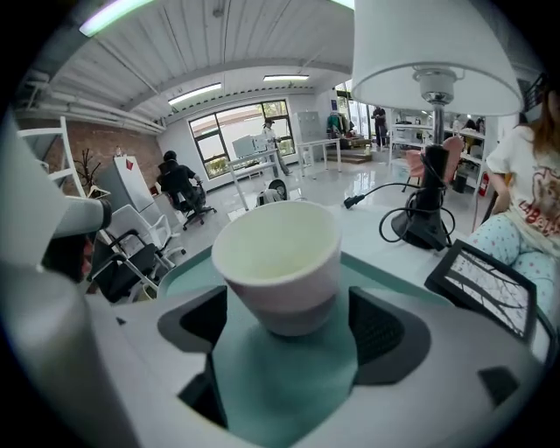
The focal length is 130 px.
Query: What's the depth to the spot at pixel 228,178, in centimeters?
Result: about 427.2 centimeters
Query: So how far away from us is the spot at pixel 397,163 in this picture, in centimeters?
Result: about 193.7 centimeters
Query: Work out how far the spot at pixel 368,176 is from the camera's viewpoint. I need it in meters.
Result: about 2.257 meters
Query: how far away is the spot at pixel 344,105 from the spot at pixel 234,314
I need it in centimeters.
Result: about 687.4 centimeters
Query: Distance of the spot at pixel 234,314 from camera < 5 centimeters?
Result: no
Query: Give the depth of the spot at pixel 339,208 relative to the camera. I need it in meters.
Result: about 0.270 meters
